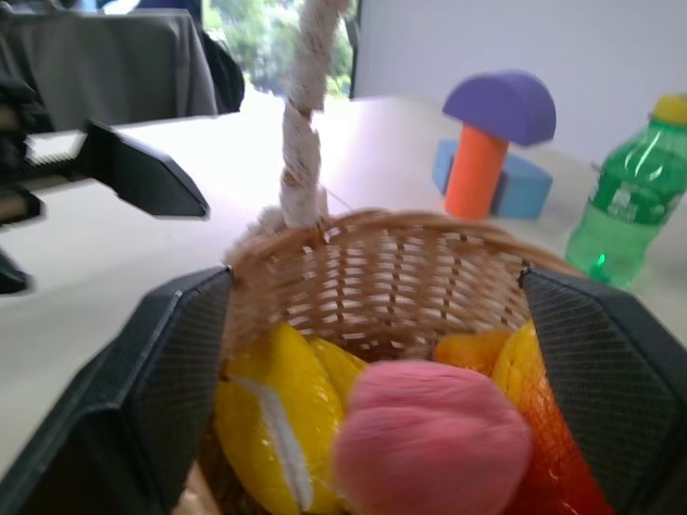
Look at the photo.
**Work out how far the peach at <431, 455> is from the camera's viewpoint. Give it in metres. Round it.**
0.13 m

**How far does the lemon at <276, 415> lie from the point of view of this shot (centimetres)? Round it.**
18 cm

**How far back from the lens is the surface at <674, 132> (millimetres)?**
325 mm

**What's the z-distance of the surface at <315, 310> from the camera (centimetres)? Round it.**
24 cm

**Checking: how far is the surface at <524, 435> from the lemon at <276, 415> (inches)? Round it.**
4 in

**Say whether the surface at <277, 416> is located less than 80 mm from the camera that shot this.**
nope

